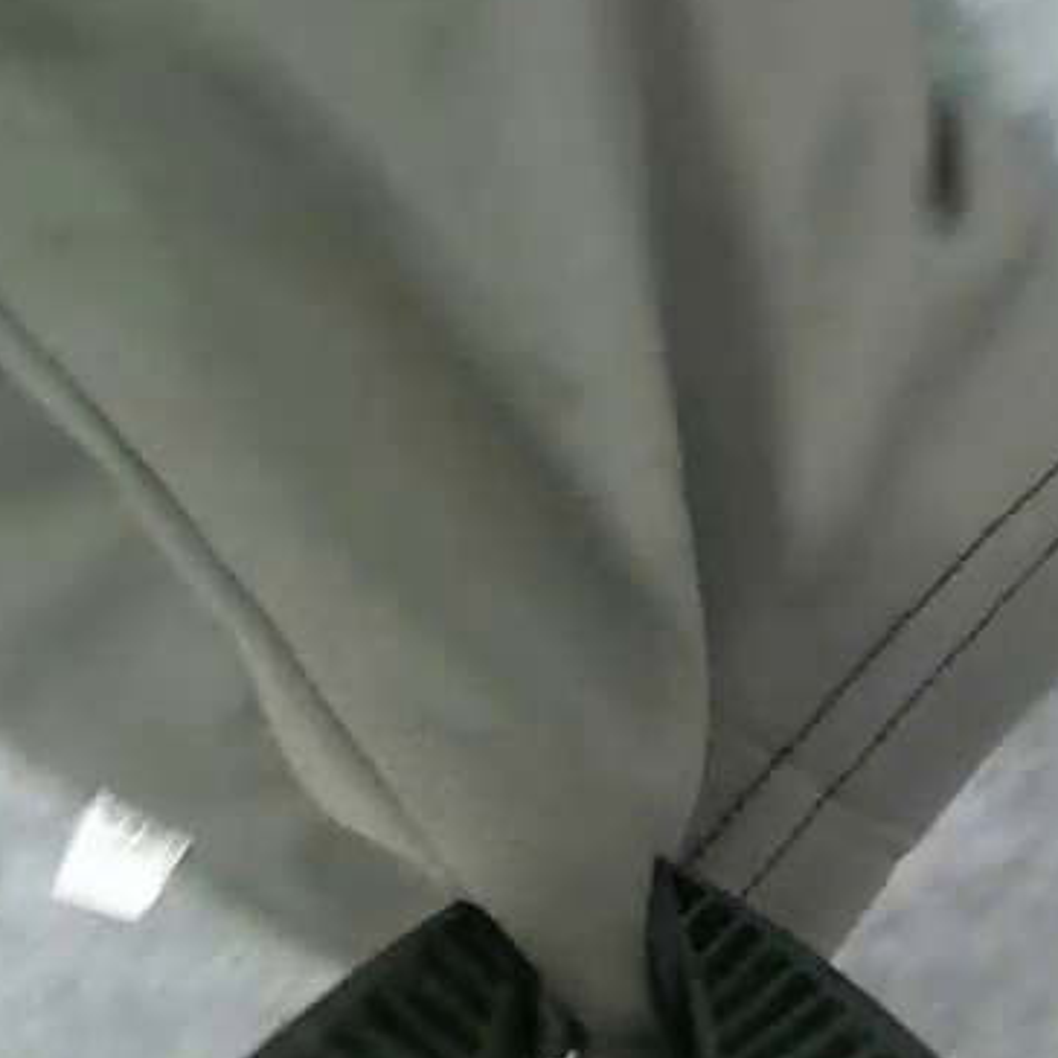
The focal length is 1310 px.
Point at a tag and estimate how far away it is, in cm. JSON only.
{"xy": [117, 855], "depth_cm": 21.5}
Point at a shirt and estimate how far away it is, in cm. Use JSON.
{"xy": [475, 417], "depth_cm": 15.2}
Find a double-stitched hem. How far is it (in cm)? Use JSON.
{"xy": [986, 606], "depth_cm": 18.8}
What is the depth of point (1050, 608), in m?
0.190
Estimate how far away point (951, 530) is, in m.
0.185
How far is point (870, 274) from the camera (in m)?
0.171
